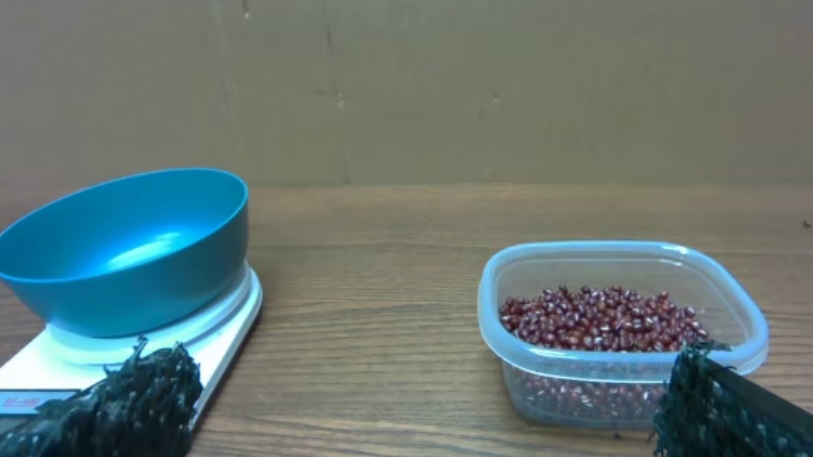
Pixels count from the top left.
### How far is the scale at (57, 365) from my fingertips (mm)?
approx. 358 millimetres

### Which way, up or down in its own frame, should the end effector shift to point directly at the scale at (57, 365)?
down

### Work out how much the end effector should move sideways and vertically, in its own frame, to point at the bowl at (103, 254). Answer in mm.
left 281 millimetres, down 138 millimetres

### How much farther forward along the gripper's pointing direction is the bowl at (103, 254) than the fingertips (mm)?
approx. 270 millimetres

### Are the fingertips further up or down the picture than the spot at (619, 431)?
up

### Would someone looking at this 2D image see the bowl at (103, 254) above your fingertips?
yes

